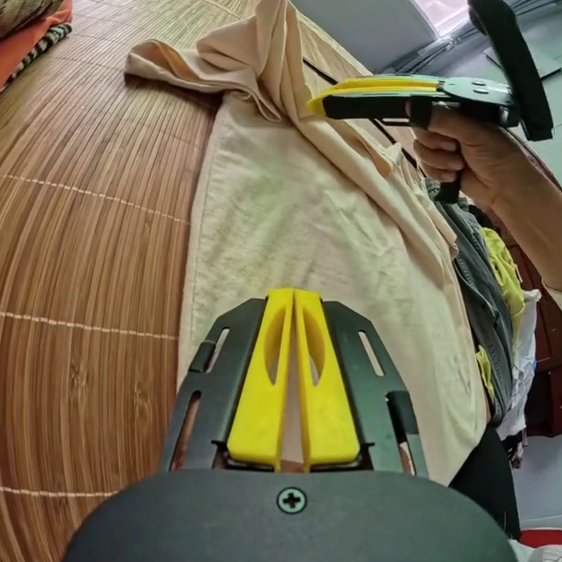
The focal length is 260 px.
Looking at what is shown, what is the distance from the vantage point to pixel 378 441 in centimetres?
5.9

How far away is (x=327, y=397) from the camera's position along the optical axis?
73 millimetres

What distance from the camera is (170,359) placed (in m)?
0.125

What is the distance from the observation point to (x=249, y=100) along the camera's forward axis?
24.9 cm

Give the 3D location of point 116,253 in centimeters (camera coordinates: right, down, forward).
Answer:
(-9.0, -1.6, 12.7)

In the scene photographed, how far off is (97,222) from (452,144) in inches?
10.08

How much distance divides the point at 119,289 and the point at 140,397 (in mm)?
56

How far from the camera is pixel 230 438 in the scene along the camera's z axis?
0.061 metres

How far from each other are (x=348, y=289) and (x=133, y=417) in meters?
0.211

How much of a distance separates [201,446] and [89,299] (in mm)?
96

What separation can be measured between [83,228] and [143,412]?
0.336 ft

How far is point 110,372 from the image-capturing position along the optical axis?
10.4cm

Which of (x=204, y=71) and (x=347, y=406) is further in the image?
(x=204, y=71)

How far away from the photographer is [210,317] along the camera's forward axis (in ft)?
0.489

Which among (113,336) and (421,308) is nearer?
(113,336)

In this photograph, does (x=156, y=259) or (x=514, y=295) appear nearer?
(x=156, y=259)

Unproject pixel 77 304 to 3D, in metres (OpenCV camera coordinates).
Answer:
(-0.099, 0.010, 0.105)

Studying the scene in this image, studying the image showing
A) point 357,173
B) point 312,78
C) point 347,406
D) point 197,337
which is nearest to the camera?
point 347,406

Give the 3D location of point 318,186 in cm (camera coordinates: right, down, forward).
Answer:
(4.3, -10.9, 28.8)

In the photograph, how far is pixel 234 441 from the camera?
61 mm

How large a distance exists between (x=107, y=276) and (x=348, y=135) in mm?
401

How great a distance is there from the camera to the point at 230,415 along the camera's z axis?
0.068 meters

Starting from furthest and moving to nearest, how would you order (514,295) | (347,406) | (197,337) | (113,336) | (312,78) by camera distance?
(514,295)
(312,78)
(197,337)
(113,336)
(347,406)
